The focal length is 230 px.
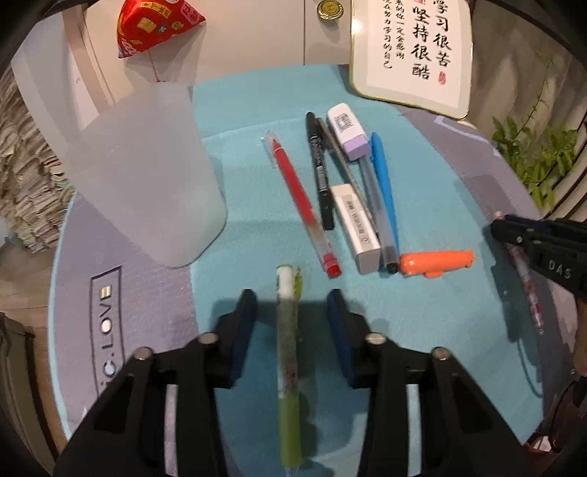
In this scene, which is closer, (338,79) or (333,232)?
(333,232)

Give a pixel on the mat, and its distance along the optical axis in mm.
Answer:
[256,205], 160 mm

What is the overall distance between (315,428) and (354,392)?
0.099ft

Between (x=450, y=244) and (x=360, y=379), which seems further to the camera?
(x=450, y=244)

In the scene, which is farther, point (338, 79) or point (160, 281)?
point (338, 79)

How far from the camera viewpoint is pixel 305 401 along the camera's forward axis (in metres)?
0.098

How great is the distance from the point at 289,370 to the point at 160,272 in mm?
106

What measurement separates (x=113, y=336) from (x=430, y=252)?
0.228 m

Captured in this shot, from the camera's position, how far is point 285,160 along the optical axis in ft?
0.572

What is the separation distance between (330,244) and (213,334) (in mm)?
91

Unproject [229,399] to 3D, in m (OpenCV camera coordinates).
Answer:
(-0.036, 0.088, 0.097)

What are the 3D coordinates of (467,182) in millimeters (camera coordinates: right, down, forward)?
(178, -59, 176)

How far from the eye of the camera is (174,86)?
75mm

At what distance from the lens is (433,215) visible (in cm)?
15.6

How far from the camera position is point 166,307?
12.3 centimetres

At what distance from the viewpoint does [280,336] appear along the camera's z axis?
4.35 inches

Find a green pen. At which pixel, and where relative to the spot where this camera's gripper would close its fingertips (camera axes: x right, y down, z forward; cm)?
(289,367), offset (-0.2, 3.1, -2.8)

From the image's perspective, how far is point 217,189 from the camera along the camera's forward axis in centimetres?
13.6

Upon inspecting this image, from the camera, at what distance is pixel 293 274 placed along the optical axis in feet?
0.427
